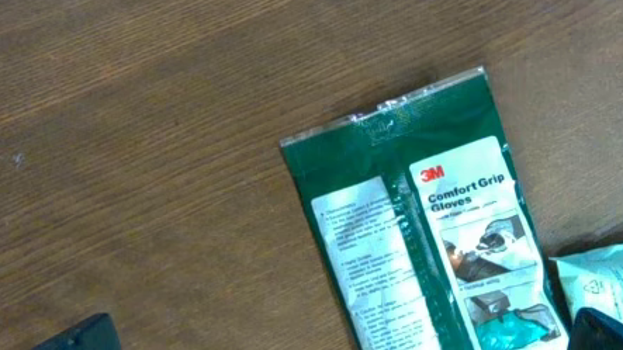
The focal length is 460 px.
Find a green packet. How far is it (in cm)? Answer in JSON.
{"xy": [404, 169], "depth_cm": 30.2}
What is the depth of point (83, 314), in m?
0.300
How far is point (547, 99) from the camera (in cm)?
32.9
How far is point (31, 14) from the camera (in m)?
0.303
